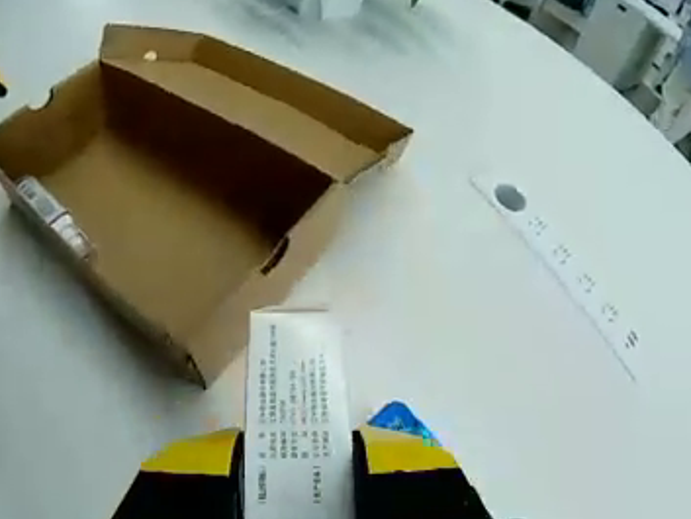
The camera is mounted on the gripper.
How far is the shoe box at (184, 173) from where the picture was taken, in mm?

It's roughly 374 millimetres from the lens.

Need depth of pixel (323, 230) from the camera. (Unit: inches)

I'd say 12.0 inches.

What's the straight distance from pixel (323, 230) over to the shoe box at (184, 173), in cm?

~16.7 centimetres

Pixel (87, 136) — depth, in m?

The depth is 0.367 metres.

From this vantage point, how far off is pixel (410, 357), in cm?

It's about 31.7 centimetres away.

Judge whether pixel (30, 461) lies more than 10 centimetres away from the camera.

Yes.

